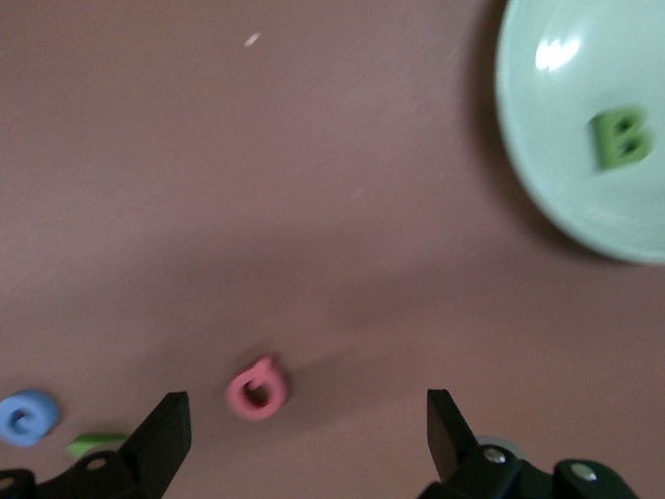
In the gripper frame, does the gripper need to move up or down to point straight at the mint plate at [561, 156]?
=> up
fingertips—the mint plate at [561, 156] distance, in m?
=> 0.182 meters
